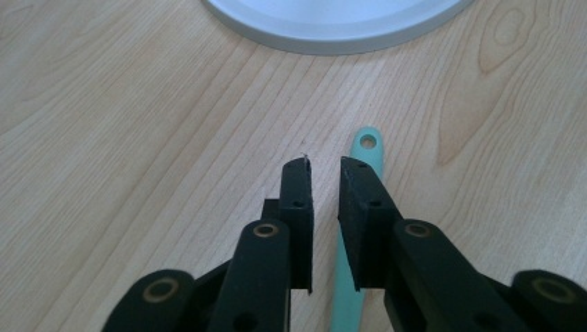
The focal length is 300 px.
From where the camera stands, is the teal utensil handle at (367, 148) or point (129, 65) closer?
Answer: The teal utensil handle at (367, 148), by the look of it.
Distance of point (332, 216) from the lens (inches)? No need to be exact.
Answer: Around 6 inches.
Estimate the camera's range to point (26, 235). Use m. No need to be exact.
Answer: The depth is 0.16 metres.
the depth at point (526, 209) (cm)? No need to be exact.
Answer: Roughly 14 centimetres.
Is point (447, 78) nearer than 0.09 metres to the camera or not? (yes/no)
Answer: No
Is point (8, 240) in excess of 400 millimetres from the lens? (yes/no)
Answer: No
